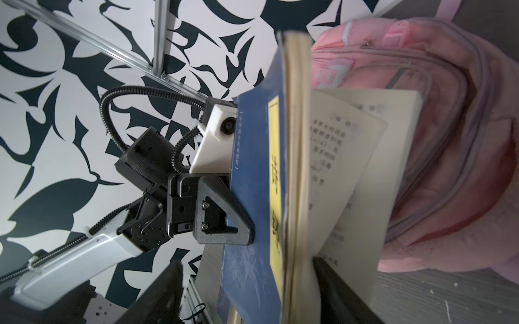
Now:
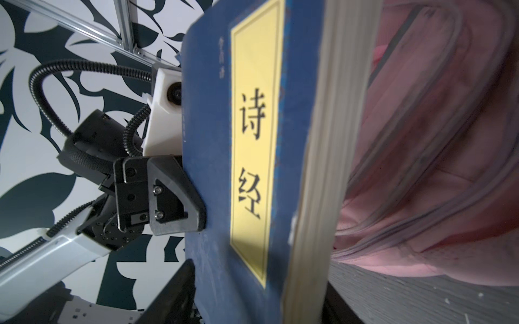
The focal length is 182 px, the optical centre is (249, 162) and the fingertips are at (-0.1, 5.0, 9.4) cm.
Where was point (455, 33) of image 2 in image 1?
[427, 90]
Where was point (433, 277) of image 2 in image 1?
[420, 272]
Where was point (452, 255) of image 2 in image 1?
[429, 246]
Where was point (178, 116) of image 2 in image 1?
[227, 145]
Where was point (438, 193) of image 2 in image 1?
[419, 203]
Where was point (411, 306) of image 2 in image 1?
[404, 299]
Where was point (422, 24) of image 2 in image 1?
[405, 81]
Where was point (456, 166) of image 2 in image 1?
[431, 184]
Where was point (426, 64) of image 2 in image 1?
[409, 109]
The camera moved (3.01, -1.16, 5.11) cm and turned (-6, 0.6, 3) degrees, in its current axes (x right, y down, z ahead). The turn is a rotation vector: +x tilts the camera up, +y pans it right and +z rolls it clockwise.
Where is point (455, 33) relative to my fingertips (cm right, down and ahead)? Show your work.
Match in image 1: (427, 90)
Lens distortion: small
With the camera's turn undone = (427, 90) rotated by (6, -0.6, -3) degrees = (428, 58)
Parallax in x = 428 − 455 = -27 px
Pixels from centre = 428 − 249 = 179 px
Depth = (focal length × move right − pixels from centre × move ahead) ÷ parallax = (182 × 3.01 − 179 × 5.11) ÷ (-27) = (547.82 − 914.69) ÷ (-27) = -366.87 ÷ (-27) = 13.6 cm
Right of the camera ≈ 15.4 cm
Down from the camera ≈ -9.0 cm
Offset = (right, down, depth) − fingertips = (15.4, -9.0, 13.6) − (-0.1, 5.0, 9.4) = (15.5, -14.0, 4.2) cm
Between the fingers? no
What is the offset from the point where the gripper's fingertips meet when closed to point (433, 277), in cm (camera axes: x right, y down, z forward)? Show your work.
Match in image 1: (420, 272)
Lens distortion: small
With the camera's turn undone = (420, 272) rotated by (6, -0.6, -3) degrees = (412, 238)
Parallax in y = 238 − 277 = -39 px
Pixels from centre = 238 − 162 = 76 px
Depth = (focal length × move down − pixels from centre × move ahead) ÷ parallax = (182 × (-1.16) − 76 × 5.11) ÷ (-39) = (-211.12 − 388.36) ÷ (-39) = -599.48 ÷ (-39) = 15.4 cm
Right of the camera ≈ 15.6 cm
Down from the camera ≈ 9.1 cm
Offset = (right, down, depth) − fingertips = (15.6, 9.1, 15.4) − (-0.1, 5.0, 9.4) = (15.7, 4.1, 6.0) cm
Between the fingers? no
